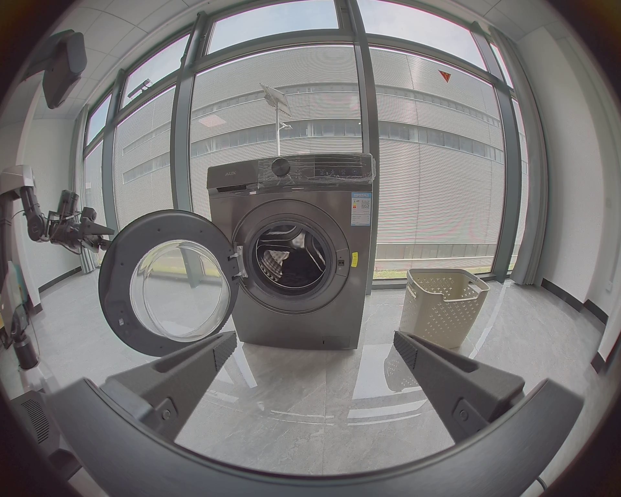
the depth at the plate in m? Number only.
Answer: not in frame
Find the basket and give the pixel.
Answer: (443, 305)
